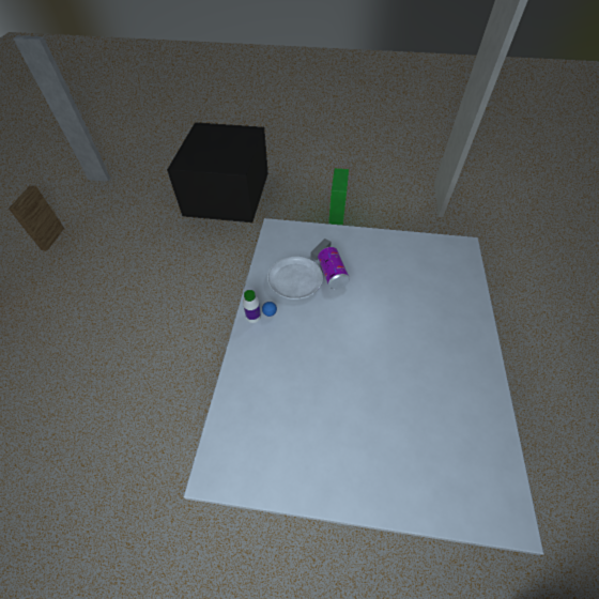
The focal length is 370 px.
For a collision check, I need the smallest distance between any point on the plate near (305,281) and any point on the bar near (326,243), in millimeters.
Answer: 25
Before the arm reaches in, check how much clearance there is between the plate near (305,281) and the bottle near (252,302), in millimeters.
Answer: 73
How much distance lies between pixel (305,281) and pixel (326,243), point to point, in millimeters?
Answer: 165
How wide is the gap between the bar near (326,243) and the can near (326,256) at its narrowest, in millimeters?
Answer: 11
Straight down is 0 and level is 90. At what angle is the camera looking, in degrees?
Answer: 37
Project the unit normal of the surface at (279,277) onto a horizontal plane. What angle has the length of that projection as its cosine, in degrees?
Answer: 88
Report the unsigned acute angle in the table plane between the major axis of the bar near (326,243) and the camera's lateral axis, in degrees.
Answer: 53
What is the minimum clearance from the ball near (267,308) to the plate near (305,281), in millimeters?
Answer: 36
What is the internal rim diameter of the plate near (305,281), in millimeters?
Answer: 164
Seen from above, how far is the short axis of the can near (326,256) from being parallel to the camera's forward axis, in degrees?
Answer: 76
